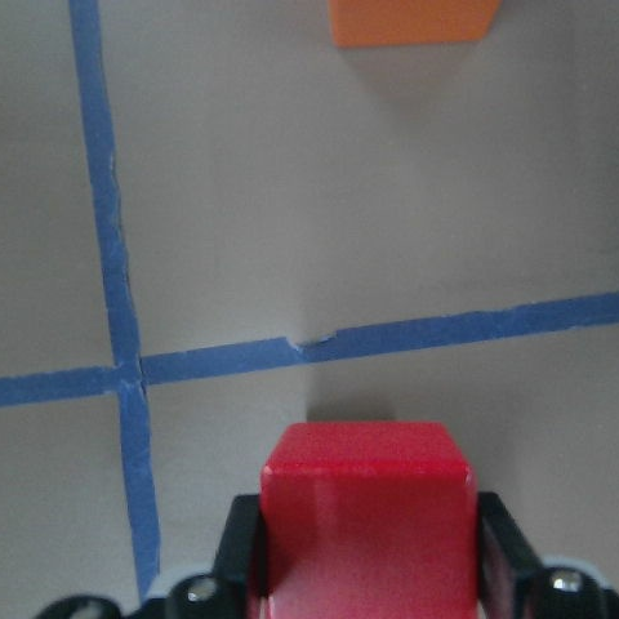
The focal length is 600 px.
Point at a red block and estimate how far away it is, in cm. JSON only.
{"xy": [370, 503], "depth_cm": 14.2}
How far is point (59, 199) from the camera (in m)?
0.202
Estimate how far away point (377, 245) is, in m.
0.196
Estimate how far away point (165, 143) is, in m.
0.200
